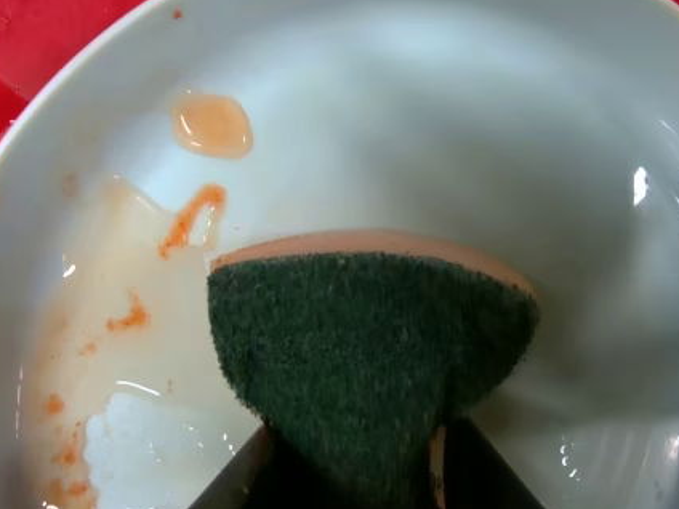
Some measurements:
Q: how far away is the spot at <20, 266> from the camera in this shot
A: I'd say 9.5 cm.
Q: Which sits further from the lens, the spot at <447, 370> or the spot at <242, 101>?
A: the spot at <242, 101>
Q: How much distance lies between the spot at <154, 74> and the spot at <87, 250>, point to point?
A: About 3.6 cm, straight-line.
Q: I want to know how far the spot at <135, 140> is from the camera.
A: Roughly 10.1 cm from the viewpoint.
Q: How far would I have to move to get from the spot at <175, 156> to the spot at <447, 370> in a straight line?
A: That's roughly 6.6 cm.
Q: Depth of the spot at <87, 250> from the viewer?
A: That's 10.2 cm.
Q: Give me the range from the camera to the spot at <154, 74>.
A: Maybe 9.6 cm.
Q: What's the range from the camera to the spot at <175, 156>?
A: Around 10.5 cm.
